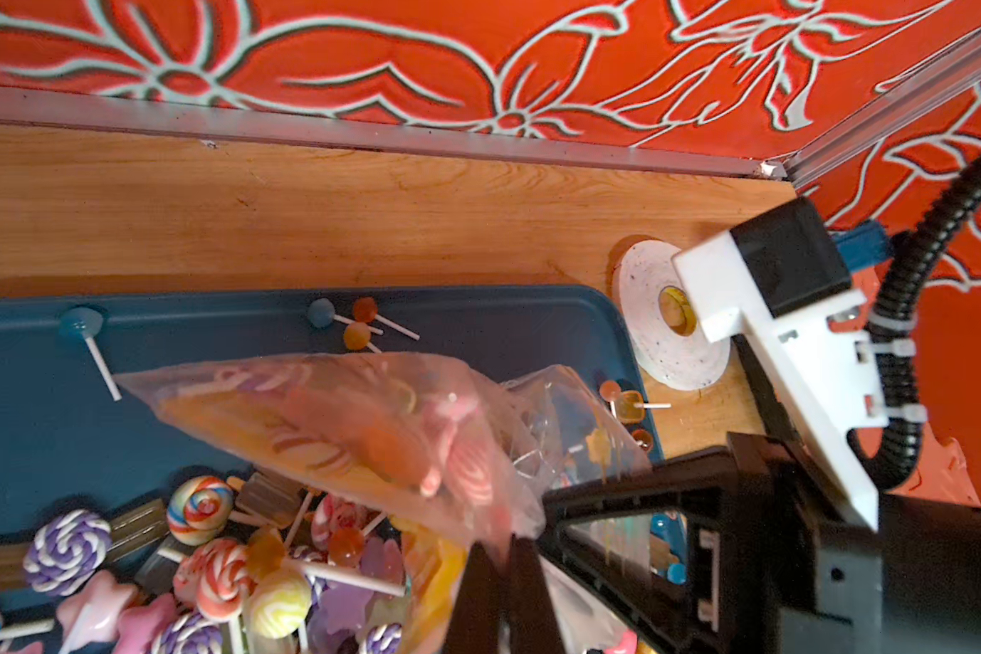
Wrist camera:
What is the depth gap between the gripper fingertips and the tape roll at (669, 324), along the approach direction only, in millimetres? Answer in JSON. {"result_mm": 282}
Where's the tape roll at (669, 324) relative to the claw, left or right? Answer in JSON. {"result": "right"}
